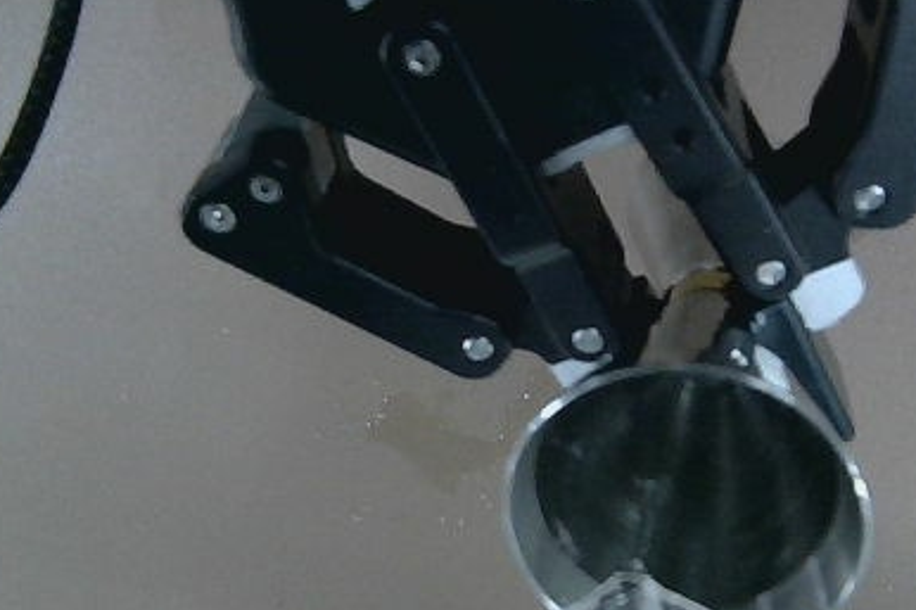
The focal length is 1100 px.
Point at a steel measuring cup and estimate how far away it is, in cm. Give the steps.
Location: (687, 509)
Edges: (512, 469), (871, 522)
Span in pixels = sqrt((871 - 512)^2 + (522 - 469)^2) = 363 px
True span ≈ 5.7 cm
Distance from the camera = focal length * true span / span in pixels = 1100 * 5.7 / 363 = 17.3 cm
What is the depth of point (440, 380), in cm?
43.9
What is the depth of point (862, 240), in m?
0.389
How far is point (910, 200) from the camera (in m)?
0.164
